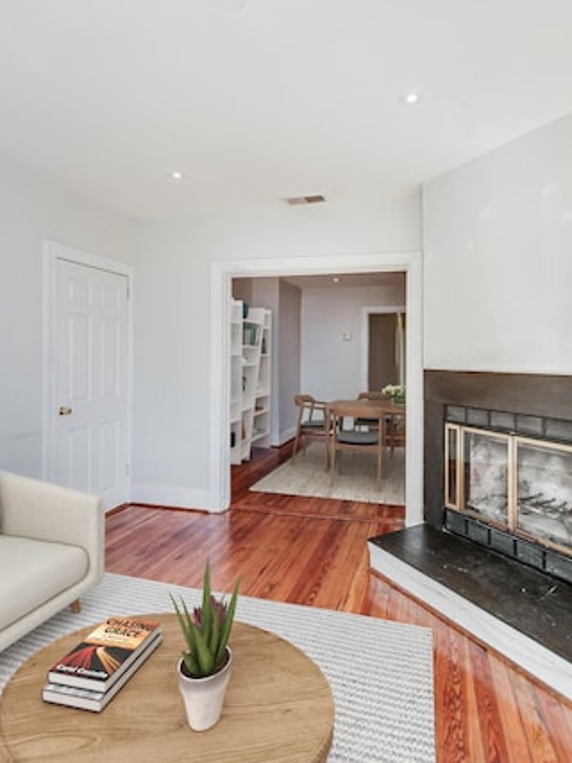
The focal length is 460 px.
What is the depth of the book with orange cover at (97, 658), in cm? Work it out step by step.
Edge pixels: (48, 680), (160, 629)
True size ≈ 33.4 cm
Size in the image = sqrt((160 - 48)^2 + (680 - 629)^2) = 123 px
Depth = focal length * true size / size in the image = 460 * 33.4 / 123 = 124.9 cm
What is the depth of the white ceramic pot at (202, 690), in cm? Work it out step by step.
Edge pixels: (229, 648), (194, 731)
True size ≈ 21.1 cm
Size in the image = sqrt((229 - 194)^2 + (731 - 648)^2) = 90 px
Depth = focal length * true size / size in the image = 460 * 21.1 / 90 = 107.8 cm
